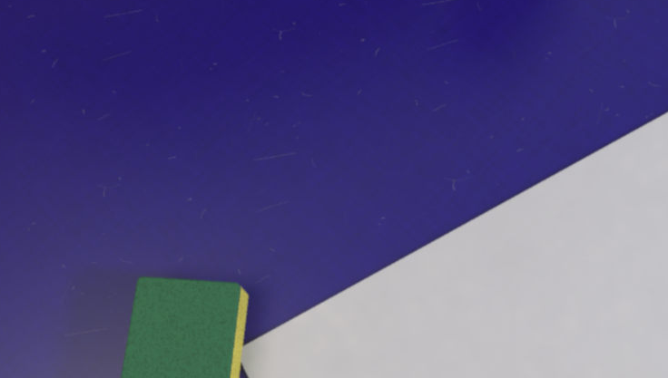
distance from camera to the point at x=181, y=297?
Close to 47.0 centimetres.
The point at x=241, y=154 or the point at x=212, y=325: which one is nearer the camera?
That's the point at x=212, y=325.
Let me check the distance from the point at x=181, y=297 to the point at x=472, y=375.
roughly 19.4 centimetres
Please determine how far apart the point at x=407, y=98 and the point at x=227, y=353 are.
Roughly 22.7 centimetres.
